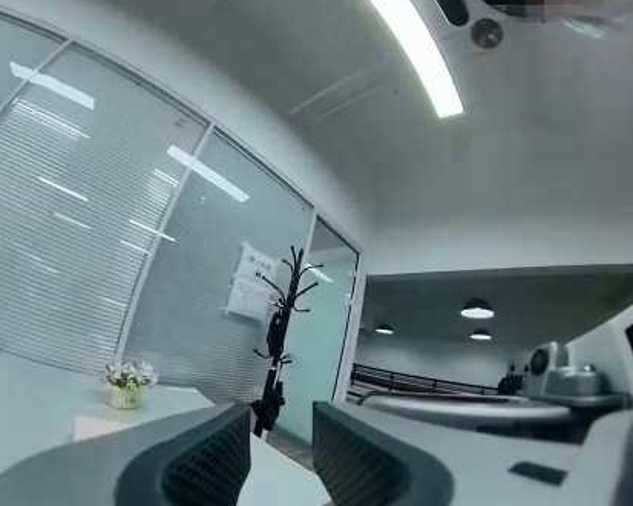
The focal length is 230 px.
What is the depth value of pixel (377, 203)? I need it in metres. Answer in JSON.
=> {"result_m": 3.10}
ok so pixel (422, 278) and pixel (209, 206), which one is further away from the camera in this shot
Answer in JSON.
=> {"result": "pixel (422, 278)"}
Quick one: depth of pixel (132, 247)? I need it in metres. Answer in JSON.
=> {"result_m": 0.92}
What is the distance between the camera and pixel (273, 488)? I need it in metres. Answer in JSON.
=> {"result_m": 0.38}
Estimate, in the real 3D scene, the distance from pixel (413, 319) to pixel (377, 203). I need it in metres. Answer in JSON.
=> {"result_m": 3.29}
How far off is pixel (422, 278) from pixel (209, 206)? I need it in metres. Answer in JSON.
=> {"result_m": 2.11}
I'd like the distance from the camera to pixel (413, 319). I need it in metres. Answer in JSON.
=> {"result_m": 5.12}
